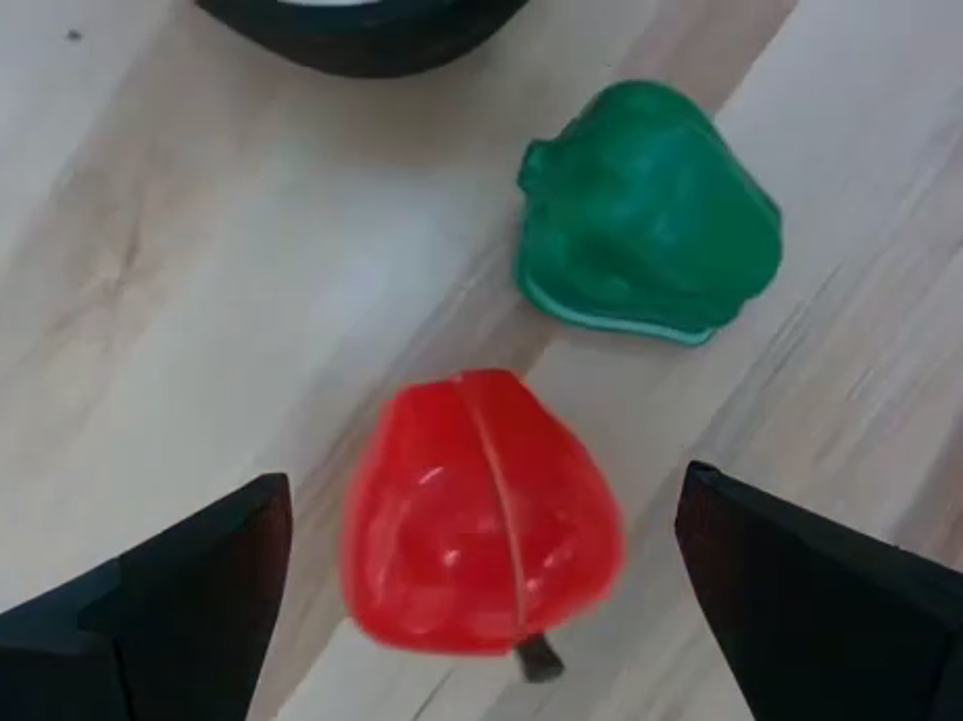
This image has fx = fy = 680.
Pick the item nearer the photo's left edge: the green pepper located at (649, 209) or the red fruit located at (478, 517)?
Answer:
The red fruit
Scanning the photo from left to right, which object comes up first: the green pepper located at (649, 209) or the red fruit located at (478, 517)?
Answer:
The red fruit
